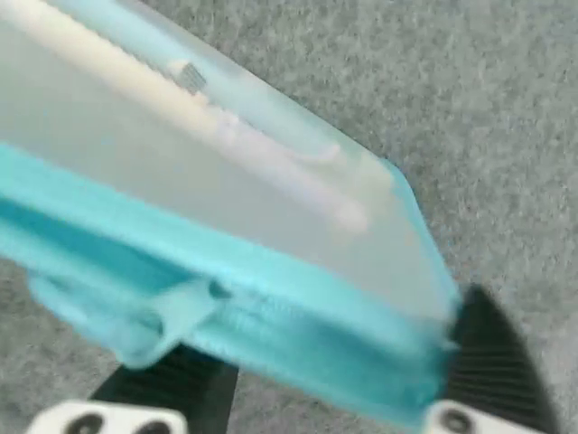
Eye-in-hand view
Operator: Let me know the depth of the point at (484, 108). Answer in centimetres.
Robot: ~22 centimeters
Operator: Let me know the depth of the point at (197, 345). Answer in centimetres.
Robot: ~9 centimeters
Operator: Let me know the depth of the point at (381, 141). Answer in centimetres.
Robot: ~20 centimeters
